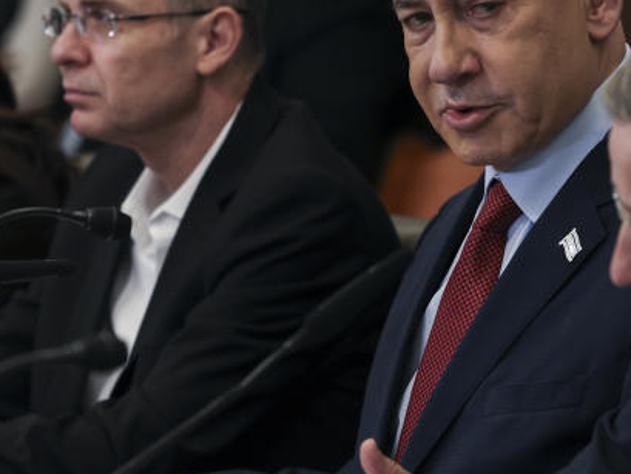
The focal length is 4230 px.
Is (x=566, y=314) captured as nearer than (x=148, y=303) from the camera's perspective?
Yes

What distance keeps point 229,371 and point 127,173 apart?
1.07m

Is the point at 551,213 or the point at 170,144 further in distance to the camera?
the point at 170,144

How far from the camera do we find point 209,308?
20.8 ft

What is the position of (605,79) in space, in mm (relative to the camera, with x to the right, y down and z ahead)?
(394, -214, 5734)

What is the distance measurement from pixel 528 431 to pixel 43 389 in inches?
66.5

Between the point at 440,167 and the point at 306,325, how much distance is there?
457cm

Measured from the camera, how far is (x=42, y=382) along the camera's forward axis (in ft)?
22.3

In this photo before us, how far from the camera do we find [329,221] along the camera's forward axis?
644cm

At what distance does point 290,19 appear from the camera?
1115 cm

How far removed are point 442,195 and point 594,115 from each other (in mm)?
3985

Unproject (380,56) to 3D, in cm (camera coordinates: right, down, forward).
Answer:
(17, -48, 1120)

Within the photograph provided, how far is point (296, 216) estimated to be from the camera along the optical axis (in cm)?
643

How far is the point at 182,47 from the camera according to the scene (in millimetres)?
6813

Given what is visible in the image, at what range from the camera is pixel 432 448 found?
539 cm

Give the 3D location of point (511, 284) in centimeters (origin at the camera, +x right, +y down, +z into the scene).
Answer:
(25, 6, 538)

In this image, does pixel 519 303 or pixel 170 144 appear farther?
pixel 170 144

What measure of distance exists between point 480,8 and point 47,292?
157cm

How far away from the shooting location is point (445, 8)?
18.4ft

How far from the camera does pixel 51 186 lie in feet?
25.3

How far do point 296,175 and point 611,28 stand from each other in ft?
2.89
